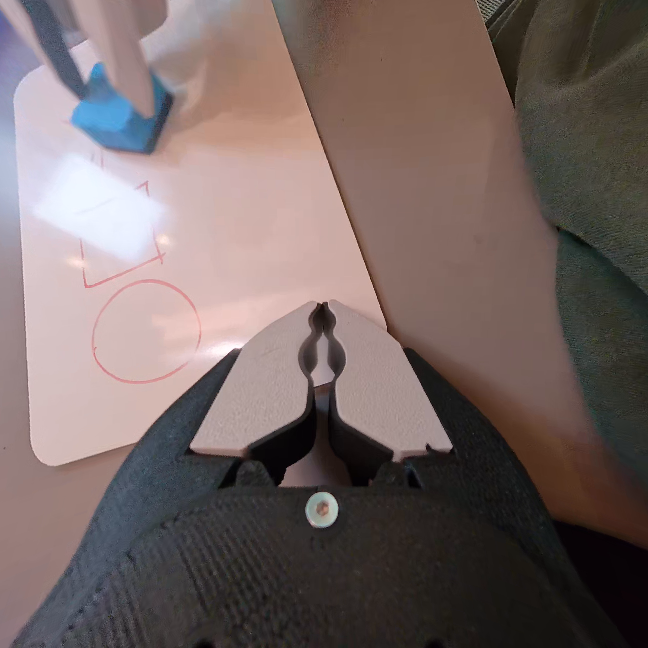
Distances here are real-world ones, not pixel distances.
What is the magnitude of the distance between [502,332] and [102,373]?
23.0cm

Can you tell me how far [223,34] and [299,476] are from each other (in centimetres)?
29.9

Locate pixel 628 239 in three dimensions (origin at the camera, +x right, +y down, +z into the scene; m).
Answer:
(0.110, -0.031, 0.098)

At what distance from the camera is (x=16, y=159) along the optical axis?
22.0 centimetres

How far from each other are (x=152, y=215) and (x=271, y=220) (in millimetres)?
87

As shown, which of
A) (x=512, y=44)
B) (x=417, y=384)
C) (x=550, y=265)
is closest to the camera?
(x=417, y=384)

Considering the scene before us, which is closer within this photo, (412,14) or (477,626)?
(477,626)

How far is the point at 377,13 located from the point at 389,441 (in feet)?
0.828

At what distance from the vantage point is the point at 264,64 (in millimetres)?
185

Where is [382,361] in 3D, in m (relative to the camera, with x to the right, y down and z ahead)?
(0.019, 0.012, 0.091)

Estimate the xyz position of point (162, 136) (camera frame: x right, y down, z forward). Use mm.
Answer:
(-115, -133, 193)

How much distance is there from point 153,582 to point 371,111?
21.4 cm

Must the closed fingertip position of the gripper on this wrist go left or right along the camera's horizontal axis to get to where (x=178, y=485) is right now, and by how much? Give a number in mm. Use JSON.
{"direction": "left", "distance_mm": 30}

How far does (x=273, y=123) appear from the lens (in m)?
0.176

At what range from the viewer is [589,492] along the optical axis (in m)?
0.114

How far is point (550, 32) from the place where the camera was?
0.436 feet

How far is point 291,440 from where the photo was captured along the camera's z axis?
6.9 cm

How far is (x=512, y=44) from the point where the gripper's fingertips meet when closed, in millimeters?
184

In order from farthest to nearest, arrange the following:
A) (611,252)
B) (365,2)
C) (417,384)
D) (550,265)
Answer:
(365,2) > (550,265) > (611,252) > (417,384)

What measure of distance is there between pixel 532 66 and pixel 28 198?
0.342 meters

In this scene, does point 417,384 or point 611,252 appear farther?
point 611,252

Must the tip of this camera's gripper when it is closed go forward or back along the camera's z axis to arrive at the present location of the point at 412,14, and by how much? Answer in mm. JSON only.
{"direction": "forward", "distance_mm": 24}

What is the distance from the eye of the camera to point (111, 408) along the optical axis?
6.52 inches

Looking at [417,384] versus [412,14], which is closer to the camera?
[417,384]

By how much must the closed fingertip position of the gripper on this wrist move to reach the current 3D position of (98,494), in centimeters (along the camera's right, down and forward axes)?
(-13.1, 10.8, 1.4)

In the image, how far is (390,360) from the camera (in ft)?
0.299

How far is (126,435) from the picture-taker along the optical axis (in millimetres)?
161
